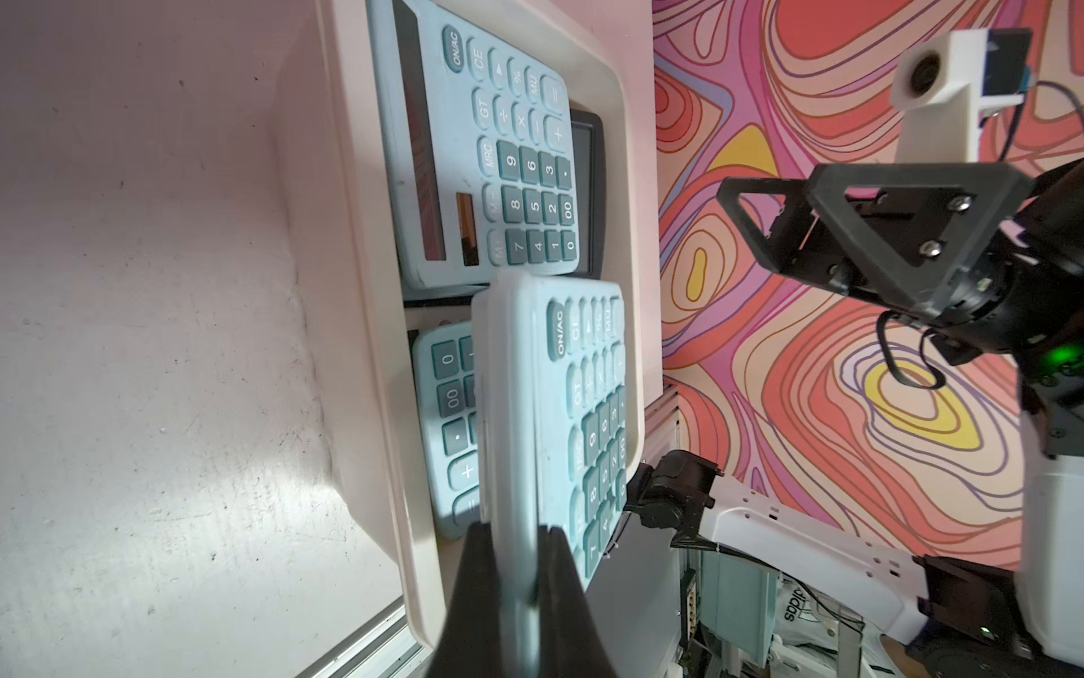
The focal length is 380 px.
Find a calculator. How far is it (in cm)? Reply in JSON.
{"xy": [442, 351], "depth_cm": 20.6}
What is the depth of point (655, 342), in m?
0.69
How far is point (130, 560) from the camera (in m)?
0.19
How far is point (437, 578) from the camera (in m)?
0.16
